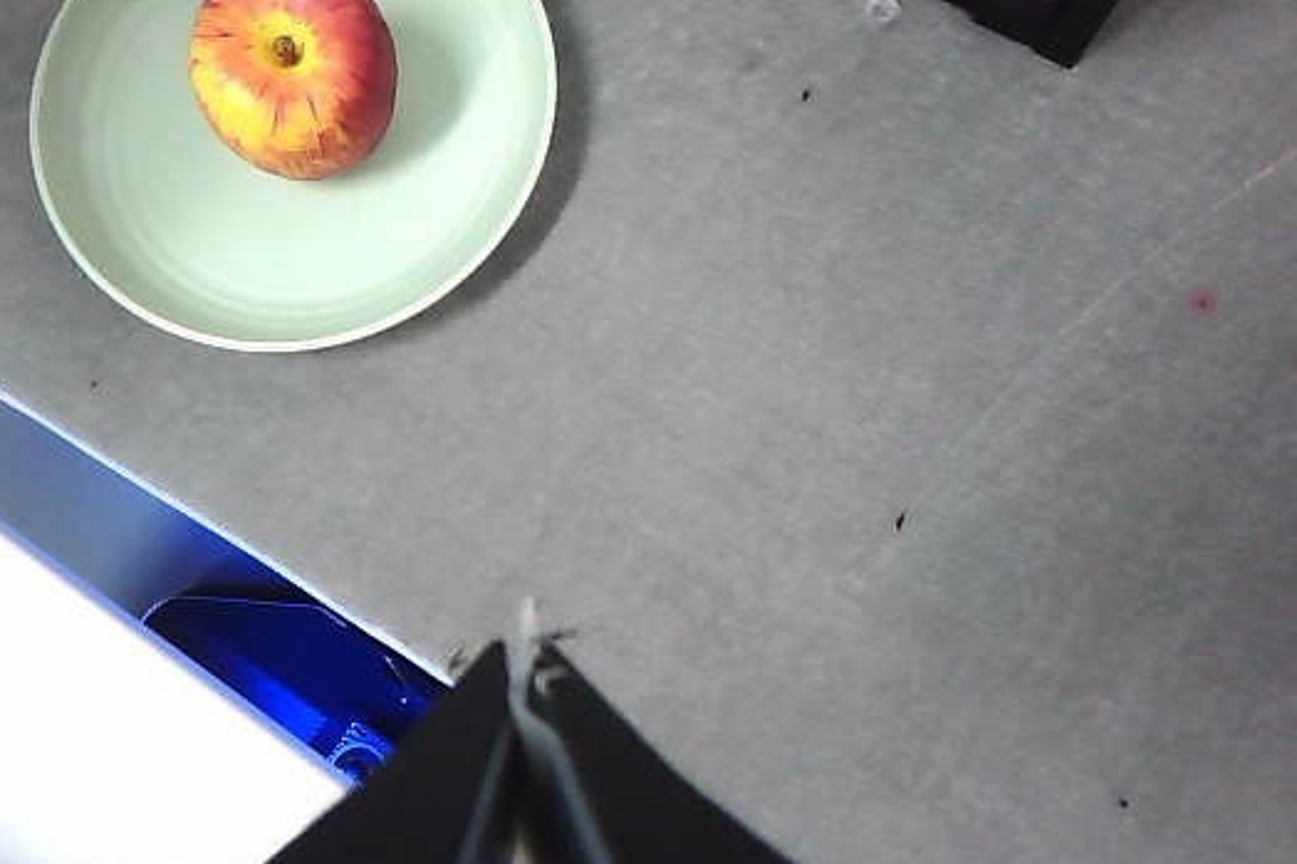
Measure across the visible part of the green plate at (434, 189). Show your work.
True size ~ 19.6 cm
Opposite edges: (30, 108), (555, 108)
Apparent size = 555 - 30 = 525 px
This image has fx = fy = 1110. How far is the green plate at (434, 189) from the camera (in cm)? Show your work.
Depth = focal length * true size / apparent size = 1110 * 19.6 / 525 = 41.4 cm
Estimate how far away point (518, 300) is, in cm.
41.8
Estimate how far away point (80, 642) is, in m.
0.398
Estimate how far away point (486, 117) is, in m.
0.424
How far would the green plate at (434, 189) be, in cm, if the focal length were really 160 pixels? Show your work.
Depth = focal length * true size / apparent size = 160 * 19.6 / 525 = 6.0 cm
